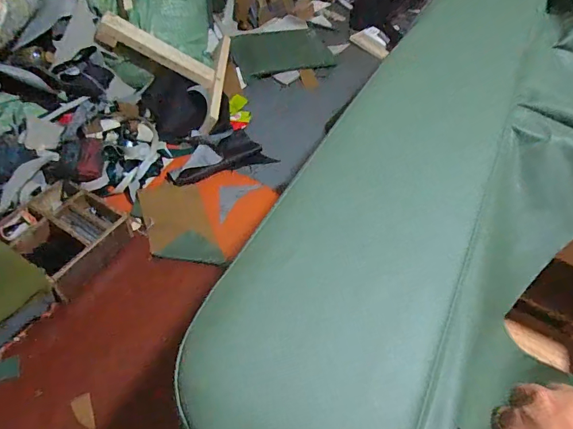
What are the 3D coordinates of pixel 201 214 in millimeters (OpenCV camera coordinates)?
(-222, 1, 1026)

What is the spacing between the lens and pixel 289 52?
1480 millimetres

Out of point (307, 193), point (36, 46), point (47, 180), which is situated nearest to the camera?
point (307, 193)

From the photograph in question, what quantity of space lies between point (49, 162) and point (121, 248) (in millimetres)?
288

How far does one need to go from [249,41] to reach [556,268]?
1.213 m

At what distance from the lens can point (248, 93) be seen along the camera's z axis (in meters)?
1.336

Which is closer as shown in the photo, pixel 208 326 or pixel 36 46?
pixel 208 326

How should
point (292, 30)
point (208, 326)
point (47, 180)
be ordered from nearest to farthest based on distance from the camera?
point (208, 326), point (47, 180), point (292, 30)

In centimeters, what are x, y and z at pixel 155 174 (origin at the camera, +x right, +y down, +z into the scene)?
(-36.2, -11.2, 108.9)

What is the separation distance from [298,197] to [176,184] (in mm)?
722

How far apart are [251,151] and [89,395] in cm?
71.6

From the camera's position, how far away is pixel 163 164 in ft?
3.656

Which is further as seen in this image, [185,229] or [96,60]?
[96,60]

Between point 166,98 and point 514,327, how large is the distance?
1.081m

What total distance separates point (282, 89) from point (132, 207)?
0.674m

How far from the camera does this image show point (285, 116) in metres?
1.285

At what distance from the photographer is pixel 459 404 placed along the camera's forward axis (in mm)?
371

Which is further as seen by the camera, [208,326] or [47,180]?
[47,180]

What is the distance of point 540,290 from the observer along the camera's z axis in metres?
0.874

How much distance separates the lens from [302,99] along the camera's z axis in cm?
134.4

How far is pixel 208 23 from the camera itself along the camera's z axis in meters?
1.395

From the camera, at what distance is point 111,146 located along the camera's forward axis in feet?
3.430

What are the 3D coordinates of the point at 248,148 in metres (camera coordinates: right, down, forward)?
(-0.111, -0.190, 1.145)
